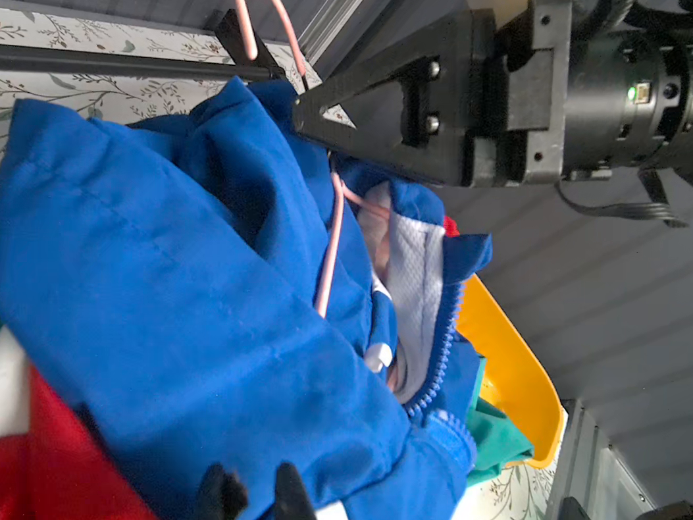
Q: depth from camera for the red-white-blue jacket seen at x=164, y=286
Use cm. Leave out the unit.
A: 11.2
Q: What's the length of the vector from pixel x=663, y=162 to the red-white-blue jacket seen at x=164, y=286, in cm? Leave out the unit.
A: 21.8
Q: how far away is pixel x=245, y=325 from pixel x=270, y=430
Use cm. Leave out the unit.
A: 2.6
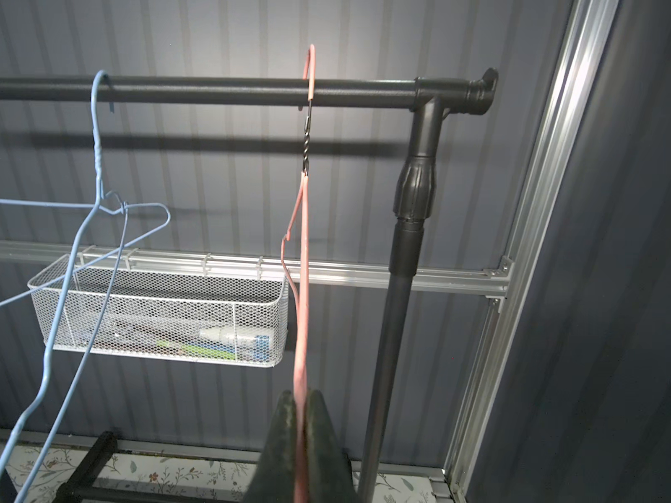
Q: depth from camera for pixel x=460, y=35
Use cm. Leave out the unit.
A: 41.7
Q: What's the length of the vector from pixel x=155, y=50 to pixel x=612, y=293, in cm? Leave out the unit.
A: 67.7
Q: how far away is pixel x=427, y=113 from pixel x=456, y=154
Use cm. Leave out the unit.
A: 25.7
